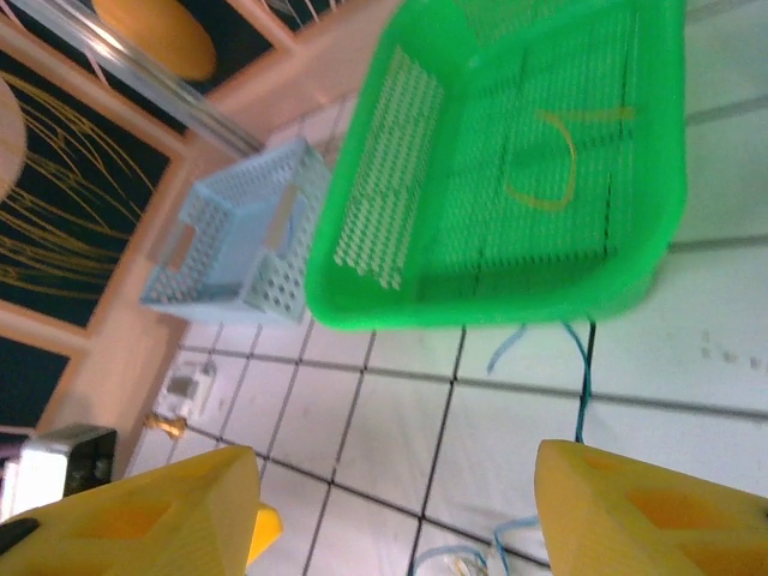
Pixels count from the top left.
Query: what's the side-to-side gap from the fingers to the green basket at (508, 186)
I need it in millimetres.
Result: 103 mm right
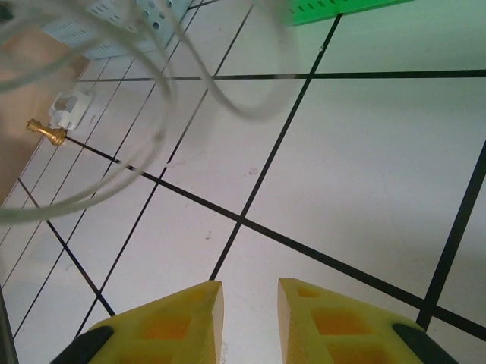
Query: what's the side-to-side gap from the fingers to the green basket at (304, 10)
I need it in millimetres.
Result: 37 mm right
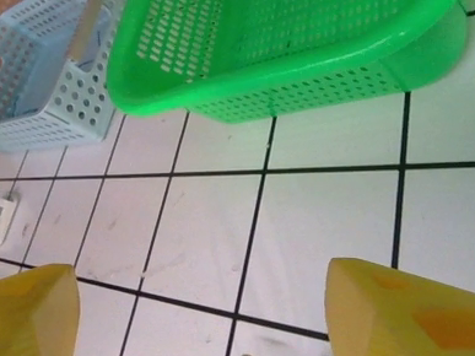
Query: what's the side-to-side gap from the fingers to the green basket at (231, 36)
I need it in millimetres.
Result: 35 mm right
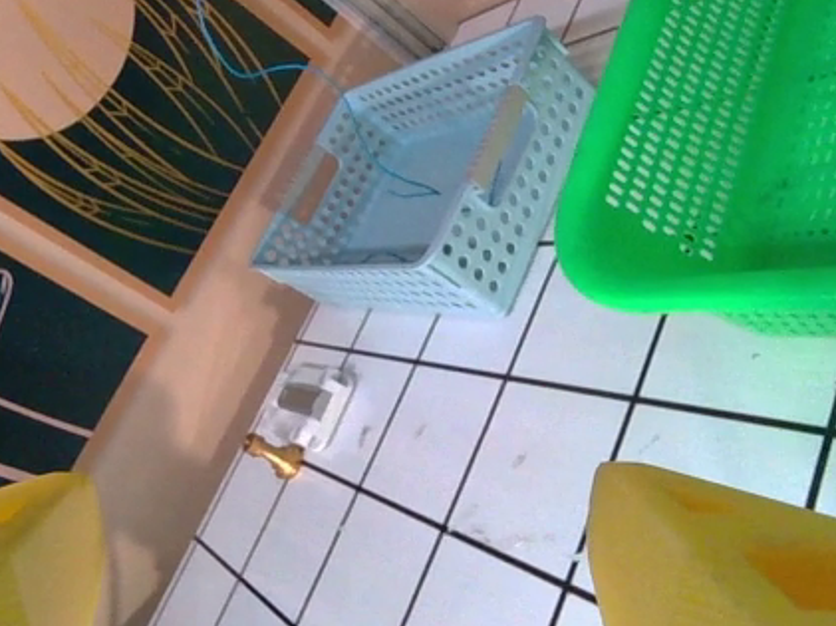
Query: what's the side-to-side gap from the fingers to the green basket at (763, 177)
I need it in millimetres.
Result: 228 mm right
